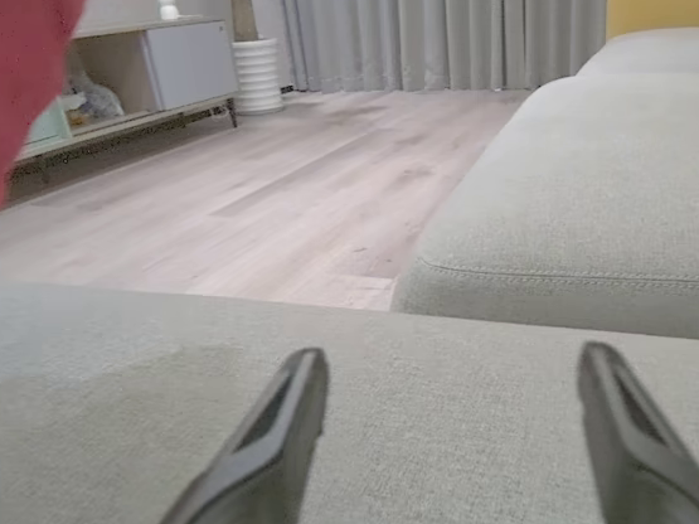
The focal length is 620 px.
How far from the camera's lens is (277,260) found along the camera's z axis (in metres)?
1.544

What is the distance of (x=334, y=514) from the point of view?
0.761 ft

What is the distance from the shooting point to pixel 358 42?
3862mm

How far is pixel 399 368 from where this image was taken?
0.335m

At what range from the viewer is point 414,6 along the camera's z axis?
3641 millimetres

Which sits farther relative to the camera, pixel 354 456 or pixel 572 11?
pixel 572 11

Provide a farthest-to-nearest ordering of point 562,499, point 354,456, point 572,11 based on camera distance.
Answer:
1. point 572,11
2. point 354,456
3. point 562,499

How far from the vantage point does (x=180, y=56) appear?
2838mm

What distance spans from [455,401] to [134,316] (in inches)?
9.99

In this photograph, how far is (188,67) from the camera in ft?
9.452

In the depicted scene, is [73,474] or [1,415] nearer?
[73,474]

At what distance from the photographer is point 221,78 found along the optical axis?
3046 millimetres

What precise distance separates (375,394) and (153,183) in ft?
7.211

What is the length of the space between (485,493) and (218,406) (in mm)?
146

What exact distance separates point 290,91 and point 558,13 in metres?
1.708

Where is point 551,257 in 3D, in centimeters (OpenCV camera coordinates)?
(18.1, -0.5, 54.3)

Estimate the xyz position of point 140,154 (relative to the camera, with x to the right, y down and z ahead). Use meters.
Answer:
(-0.870, -0.448, 2.835)

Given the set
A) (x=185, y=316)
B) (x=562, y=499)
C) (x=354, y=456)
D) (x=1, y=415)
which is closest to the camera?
(x=562, y=499)

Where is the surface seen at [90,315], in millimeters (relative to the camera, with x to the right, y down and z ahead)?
(-179, 39, 463)

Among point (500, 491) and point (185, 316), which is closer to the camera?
point (500, 491)

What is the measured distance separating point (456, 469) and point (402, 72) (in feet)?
12.368

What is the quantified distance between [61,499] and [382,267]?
3.865 ft

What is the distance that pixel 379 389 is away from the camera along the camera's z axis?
0.314 meters
